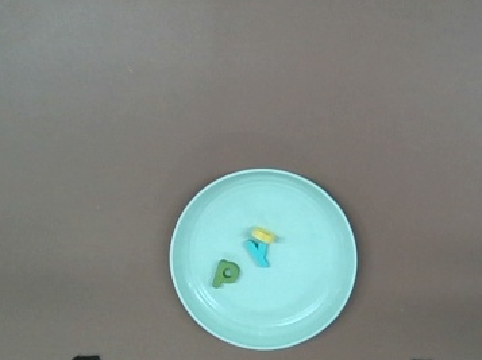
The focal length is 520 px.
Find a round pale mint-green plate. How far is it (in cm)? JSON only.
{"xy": [281, 304], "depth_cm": 58.0}
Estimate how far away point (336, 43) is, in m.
0.54
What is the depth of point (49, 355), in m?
0.60
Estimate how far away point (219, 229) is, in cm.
56.7
